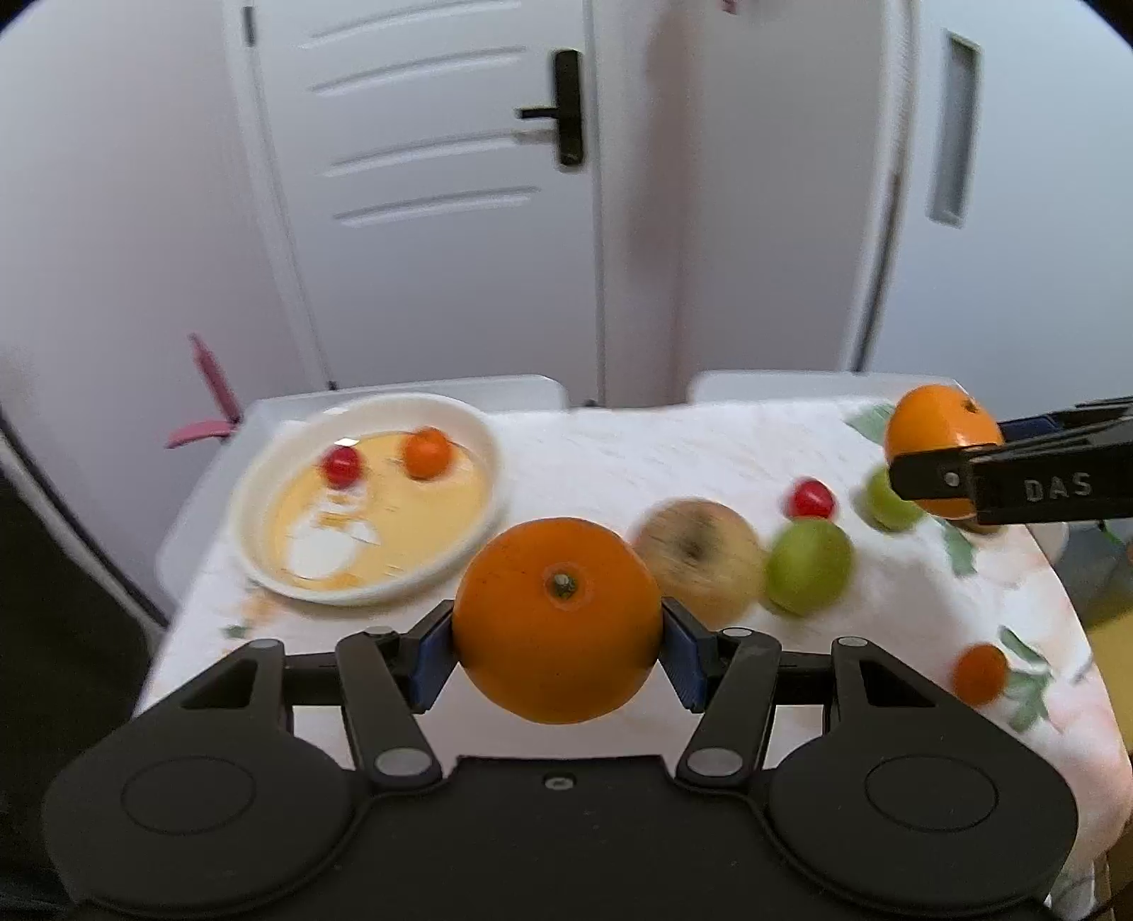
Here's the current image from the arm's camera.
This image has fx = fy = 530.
Prompt: Give me the width of the big orange at <556, 615>, please. A rough figure will do. Tell me briefly.
Response: The big orange at <556, 615> is roughly 5 centimeters across.

Prompt: What distance is the red fruit at <808, 500> from the camera at? A rough figure will do. Answer in a sentence.
Response: Seen from the camera, the red fruit at <808, 500> lies at a depth of 32 centimeters.

Prompt: Hey, which is nearer the camera, the big orange at <556, 615> or the green apple at <812, 555>? Answer in a sentence.
Response: Between the green apple at <812, 555> and the big orange at <556, 615>, the nearer to the camera turns out to be the big orange.

Prompt: distance from the big orange at <556, 615> to the green apple at <812, 555>? A rough figure will do. Answer in a sentence.
Response: The real-world distance between the big orange at <556, 615> and the green apple at <812, 555> is approximately 19 centimeters.

